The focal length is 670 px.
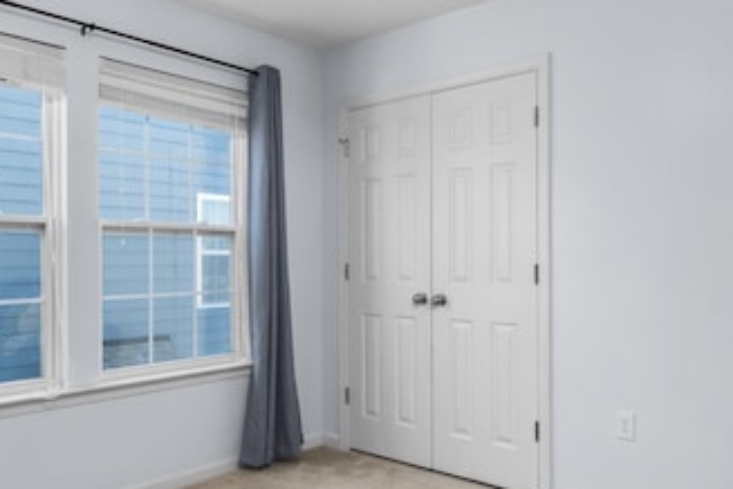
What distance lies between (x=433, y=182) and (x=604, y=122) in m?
0.99

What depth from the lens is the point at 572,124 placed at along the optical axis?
3214 millimetres

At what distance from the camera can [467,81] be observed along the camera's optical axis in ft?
11.8

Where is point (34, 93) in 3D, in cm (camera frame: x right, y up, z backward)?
(-152, 69, -303)

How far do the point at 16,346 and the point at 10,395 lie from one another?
0.29 meters

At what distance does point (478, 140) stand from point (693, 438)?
1.74 metres

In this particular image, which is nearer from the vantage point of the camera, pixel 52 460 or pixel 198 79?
pixel 52 460

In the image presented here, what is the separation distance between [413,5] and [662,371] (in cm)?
219

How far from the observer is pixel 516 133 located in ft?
11.2

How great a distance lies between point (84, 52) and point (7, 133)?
20.3 inches

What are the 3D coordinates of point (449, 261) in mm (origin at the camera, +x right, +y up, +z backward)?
(452, -95, -3680)

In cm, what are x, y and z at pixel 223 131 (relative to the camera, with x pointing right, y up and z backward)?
(-82, 64, -380)

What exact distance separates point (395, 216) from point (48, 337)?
196 centimetres

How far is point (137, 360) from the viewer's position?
3471mm

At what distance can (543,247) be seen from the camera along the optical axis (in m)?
3.28

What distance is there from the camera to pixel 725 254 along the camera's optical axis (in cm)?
277

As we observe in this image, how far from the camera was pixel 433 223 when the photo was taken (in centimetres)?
376

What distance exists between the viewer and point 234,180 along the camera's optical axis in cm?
389

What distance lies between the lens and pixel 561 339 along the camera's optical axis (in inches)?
127

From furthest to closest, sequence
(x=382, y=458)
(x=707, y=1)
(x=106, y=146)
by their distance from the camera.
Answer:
(x=382, y=458) > (x=106, y=146) > (x=707, y=1)

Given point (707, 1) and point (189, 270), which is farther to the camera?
point (189, 270)

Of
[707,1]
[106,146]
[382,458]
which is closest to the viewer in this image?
[707,1]

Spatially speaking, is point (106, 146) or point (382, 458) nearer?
point (106, 146)
